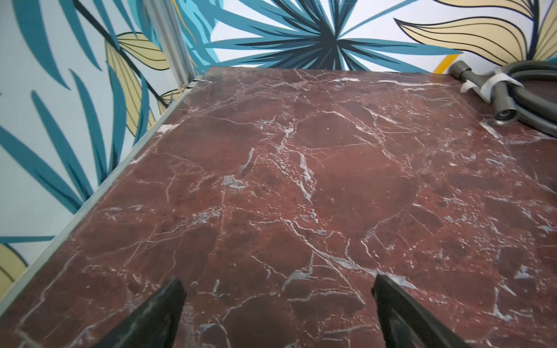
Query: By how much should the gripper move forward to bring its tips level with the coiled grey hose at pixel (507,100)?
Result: ~8.0 inches
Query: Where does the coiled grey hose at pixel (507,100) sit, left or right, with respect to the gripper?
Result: Right
